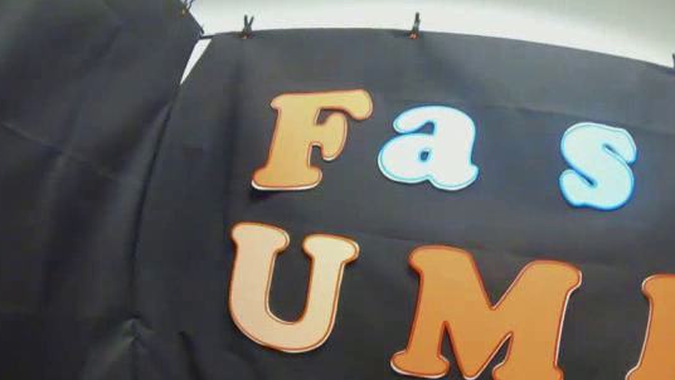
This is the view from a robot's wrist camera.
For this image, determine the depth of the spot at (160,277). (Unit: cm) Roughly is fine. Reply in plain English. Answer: It's about 88 centimetres away.
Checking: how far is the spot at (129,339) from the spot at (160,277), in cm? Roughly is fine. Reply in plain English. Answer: Just about 20 centimetres.
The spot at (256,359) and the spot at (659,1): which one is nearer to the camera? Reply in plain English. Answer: The spot at (256,359), by the look of it.
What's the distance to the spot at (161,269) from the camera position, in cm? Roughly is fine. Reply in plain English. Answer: Around 89 centimetres.
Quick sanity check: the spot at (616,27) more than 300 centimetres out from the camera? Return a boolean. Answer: False
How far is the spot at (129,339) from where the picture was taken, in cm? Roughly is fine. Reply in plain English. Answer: 83 centimetres from the camera.
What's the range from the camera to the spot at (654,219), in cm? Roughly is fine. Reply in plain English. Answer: It's roughly 58 centimetres from the lens.
